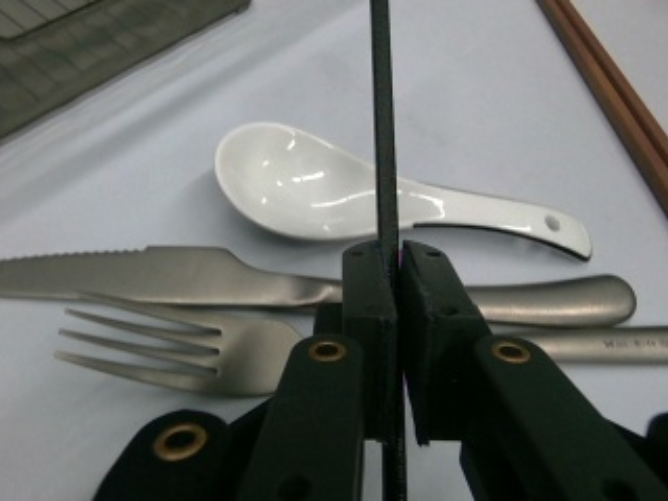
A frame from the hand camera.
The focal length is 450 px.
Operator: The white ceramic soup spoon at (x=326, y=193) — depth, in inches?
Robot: 6.1in.
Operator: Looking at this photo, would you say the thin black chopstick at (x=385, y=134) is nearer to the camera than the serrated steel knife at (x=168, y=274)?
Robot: Yes.
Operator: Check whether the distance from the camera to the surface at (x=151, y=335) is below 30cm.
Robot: Yes.
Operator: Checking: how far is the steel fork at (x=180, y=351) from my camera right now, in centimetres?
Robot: 13.2cm.
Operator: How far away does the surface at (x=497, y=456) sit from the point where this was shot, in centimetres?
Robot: 6.3cm.
